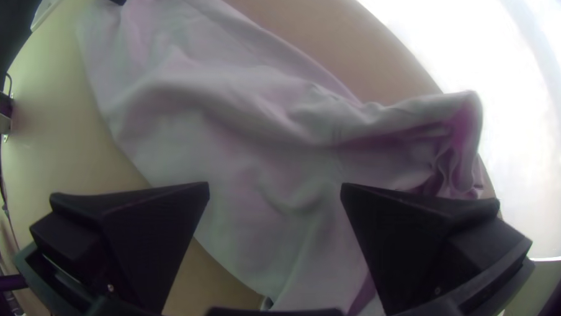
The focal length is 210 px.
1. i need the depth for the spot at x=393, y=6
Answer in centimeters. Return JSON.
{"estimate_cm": 24.3}
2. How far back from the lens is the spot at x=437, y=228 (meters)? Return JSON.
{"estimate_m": 0.044}
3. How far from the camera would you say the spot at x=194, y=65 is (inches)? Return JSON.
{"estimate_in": 6.3}
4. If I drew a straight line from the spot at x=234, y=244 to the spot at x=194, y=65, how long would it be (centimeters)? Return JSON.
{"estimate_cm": 15.0}
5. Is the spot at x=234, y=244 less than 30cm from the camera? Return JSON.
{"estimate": true}
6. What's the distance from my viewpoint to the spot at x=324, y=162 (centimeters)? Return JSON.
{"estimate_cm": 15.9}
